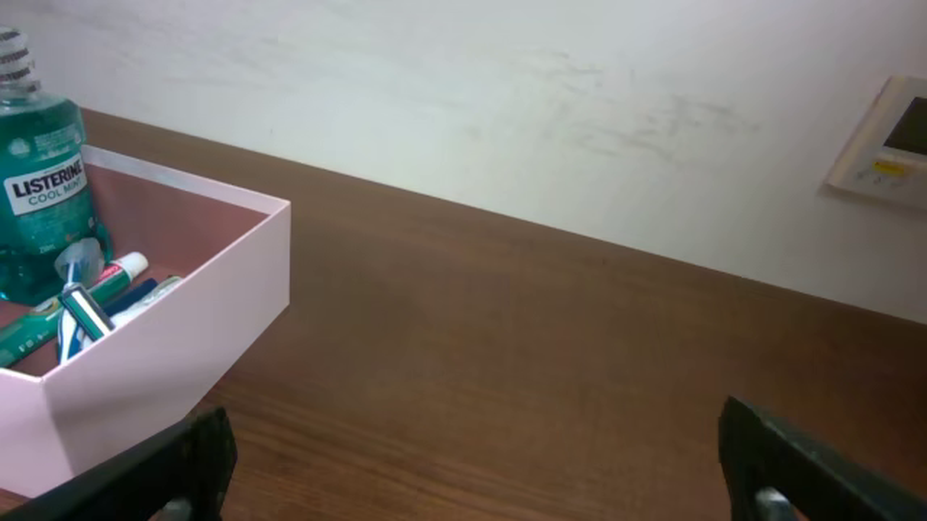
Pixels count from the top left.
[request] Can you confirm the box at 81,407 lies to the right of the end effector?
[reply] No.
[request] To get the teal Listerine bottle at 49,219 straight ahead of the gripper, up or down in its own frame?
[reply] Down.
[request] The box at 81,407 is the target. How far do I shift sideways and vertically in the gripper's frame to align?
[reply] 16.2 cm left, 6.9 cm down.
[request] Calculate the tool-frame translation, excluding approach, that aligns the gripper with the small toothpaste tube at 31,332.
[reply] 26.8 cm left, 9.1 cm down.
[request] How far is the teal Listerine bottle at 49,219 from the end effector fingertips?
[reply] 35.3 cm.
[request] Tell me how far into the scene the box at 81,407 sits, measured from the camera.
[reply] 19.9 cm.
